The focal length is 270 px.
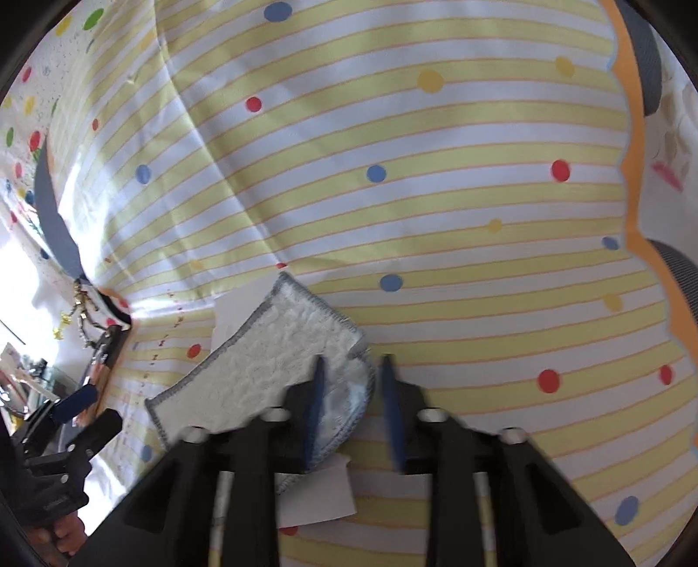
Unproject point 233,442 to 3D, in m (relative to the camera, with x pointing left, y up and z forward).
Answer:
(0.034, -0.042, 0.064)

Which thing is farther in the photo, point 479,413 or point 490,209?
point 490,209

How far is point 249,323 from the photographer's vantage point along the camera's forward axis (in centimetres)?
16.4

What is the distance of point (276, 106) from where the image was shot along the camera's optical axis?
0.382 ft

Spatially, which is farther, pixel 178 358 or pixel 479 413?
pixel 178 358

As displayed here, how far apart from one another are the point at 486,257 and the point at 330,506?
0.166 meters

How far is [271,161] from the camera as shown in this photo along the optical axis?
14.2 cm

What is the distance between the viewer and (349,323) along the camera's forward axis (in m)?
0.144

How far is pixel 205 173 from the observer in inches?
5.57

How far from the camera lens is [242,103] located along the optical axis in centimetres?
11.3

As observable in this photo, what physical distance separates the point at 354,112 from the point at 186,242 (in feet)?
0.533

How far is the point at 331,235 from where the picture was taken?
7.16 inches

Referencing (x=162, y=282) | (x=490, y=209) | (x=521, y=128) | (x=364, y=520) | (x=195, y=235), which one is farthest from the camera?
(x=162, y=282)

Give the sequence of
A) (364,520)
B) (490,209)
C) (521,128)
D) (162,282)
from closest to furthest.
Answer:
1. (364,520)
2. (521,128)
3. (490,209)
4. (162,282)

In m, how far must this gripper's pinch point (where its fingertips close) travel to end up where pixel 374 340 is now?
0.026

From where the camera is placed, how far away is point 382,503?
91 millimetres

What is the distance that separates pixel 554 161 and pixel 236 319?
0.237m

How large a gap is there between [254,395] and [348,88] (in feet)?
0.566

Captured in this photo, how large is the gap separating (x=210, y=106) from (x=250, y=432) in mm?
165

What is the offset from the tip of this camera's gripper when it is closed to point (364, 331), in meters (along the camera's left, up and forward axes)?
(-0.006, 0.017, 0.026)

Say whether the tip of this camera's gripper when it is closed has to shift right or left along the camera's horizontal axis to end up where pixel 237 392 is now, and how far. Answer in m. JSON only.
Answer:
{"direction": "left", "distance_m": 0.066}

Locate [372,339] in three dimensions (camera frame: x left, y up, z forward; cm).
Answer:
(-1.2, -2.4, 15.0)

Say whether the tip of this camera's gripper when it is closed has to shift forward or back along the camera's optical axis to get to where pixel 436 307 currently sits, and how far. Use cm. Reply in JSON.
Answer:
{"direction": "forward", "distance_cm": 2.0}

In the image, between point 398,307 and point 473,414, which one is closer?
point 473,414

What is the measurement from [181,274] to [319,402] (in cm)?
20.6

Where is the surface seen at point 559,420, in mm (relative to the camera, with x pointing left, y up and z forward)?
(-94, -56, 85)

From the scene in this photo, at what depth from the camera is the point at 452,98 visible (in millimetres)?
109
